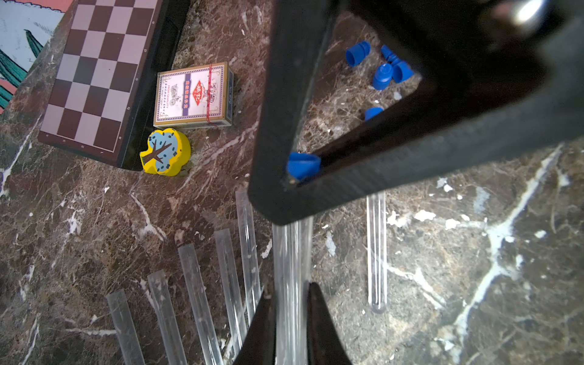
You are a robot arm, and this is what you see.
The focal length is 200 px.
Operator: What's the depth of the spot at pixel [125, 283] in this frame (cm)? Tell me briefly.
Robot: Roughly 23.6 cm.
Operator: What's the depth of the spot at pixel [255, 100] in this frame (cm)? Tell me briefly.
Robot: Roughly 22.3 cm.
Operator: What's the depth of the spot at pixel [417, 192] in this frame (cm)? Tell me briefly.
Robot: Roughly 17.6 cm.
Operator: What's the depth of the spot at pixel [428, 212] in this frame (cm)? Tell me briefly.
Robot: Roughly 17.2 cm.
Operator: What's the depth of the spot at pixel [72, 34] in this frame (cm)? Tell me briefly.
Robot: Roughly 26.2 cm.
Operator: What's the depth of the spot at pixel [394, 314] in this frame (cm)? Tell me briefly.
Robot: Roughly 17.0 cm.
Operator: Depth reading at the spot at pixel [353, 345] (cm)? Tell me briefly.
Robot: It's about 17.5 cm away.
Operator: Could you work out the distance between the spot at pixel [428, 212] and the spot at pixel [417, 192] (cm)? Tell me briefly.
Robot: I'd say 1.8 cm.
